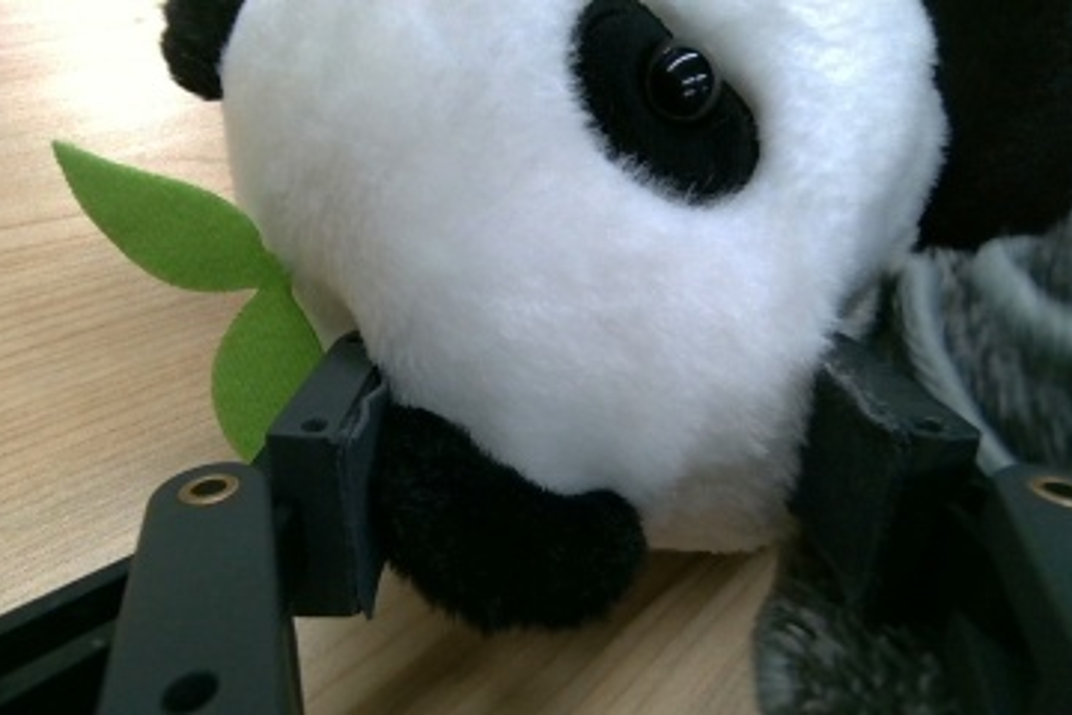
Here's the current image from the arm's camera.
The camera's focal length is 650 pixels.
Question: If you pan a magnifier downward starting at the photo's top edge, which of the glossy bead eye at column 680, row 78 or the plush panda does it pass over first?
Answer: The glossy bead eye

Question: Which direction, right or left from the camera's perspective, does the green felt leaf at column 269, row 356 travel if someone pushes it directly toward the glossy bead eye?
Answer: Right

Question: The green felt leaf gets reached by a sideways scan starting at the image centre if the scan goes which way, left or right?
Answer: Left

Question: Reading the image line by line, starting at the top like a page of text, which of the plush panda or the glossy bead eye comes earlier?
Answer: The glossy bead eye

